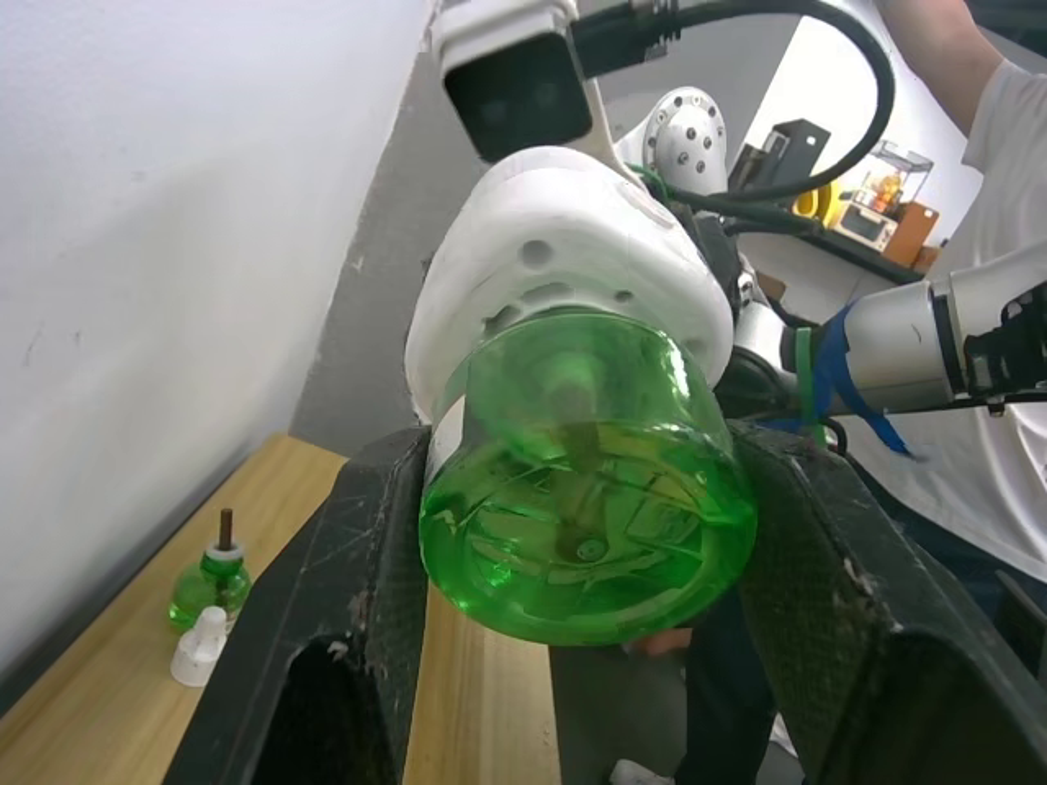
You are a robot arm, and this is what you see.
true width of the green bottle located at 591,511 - 3.8 centimetres
